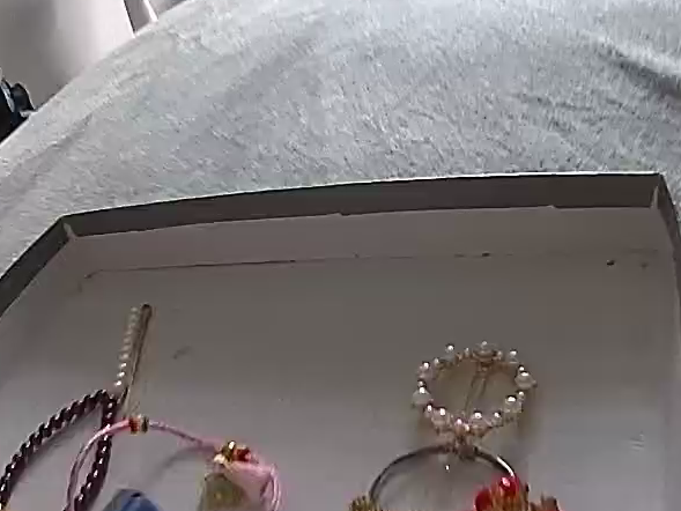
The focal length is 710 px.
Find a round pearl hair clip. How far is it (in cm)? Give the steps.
Pixel: (465, 422)
Edge pixels: (423, 418), (520, 358)
Size in the image = sqrt((520 - 423)^2 + (418 - 358)^2) = 114 px
Real size ≈ 3.9 cm
Depth = focal length * real size / size in the image = 710 * 3.9 / 114 = 24.3 cm
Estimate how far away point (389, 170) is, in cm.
36.5
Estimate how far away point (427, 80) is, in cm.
44.5
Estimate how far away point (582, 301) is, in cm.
25.6
